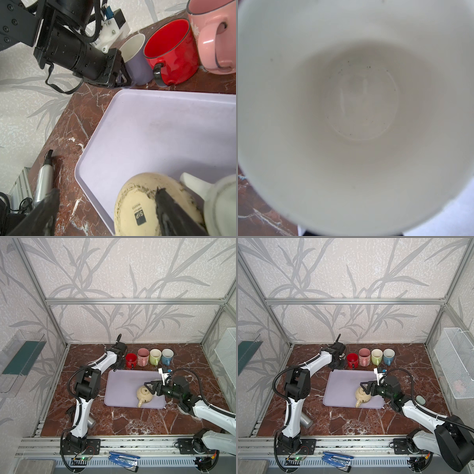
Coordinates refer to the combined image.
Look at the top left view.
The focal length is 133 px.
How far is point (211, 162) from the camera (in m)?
0.19
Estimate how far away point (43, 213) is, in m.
0.07
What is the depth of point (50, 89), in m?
0.70
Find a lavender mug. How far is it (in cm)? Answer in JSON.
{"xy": [136, 61], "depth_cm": 30.2}
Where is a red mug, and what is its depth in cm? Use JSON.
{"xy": [170, 51], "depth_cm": 22.6}
